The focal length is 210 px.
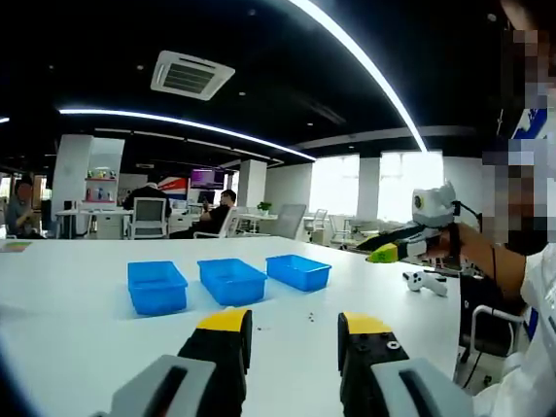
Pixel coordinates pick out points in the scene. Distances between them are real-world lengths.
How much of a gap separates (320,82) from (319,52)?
24.27 inches

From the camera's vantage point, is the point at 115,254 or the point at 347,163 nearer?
the point at 115,254

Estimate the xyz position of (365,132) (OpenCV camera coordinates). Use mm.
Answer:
(1792, -1590, 3796)

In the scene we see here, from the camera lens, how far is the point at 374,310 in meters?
0.383

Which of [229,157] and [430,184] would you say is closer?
[430,184]

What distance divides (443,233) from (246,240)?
1.081 m

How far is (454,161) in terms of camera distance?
2.871m

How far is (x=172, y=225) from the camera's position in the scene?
2.764 m

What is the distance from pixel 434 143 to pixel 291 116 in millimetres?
2862

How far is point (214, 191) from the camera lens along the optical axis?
10.826ft

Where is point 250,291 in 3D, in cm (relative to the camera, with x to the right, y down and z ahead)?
(-6.1, 17.8, 42.0)

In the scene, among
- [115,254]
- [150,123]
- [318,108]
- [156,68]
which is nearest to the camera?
[115,254]

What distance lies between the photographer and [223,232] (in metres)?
2.368

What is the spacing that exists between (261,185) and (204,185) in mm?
2401

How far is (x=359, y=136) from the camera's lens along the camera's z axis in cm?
391.0

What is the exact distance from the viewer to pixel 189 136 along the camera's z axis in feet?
14.455

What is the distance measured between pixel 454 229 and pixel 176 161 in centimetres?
586.6

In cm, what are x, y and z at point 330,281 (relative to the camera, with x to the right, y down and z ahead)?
(15.8, 22.2, 59.0)

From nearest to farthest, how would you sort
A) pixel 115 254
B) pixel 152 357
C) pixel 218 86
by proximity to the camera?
pixel 152 357 < pixel 115 254 < pixel 218 86

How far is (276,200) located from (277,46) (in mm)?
4178

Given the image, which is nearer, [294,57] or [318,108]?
[294,57]

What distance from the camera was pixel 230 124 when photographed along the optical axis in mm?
3834

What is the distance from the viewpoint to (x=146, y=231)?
2191 mm
